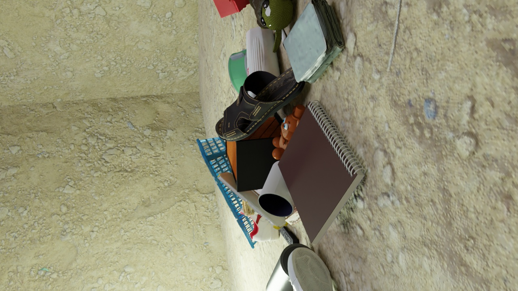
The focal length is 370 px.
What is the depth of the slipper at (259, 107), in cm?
81.0
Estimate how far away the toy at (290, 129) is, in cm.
80.4
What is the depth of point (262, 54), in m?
0.88
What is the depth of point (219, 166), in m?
1.22
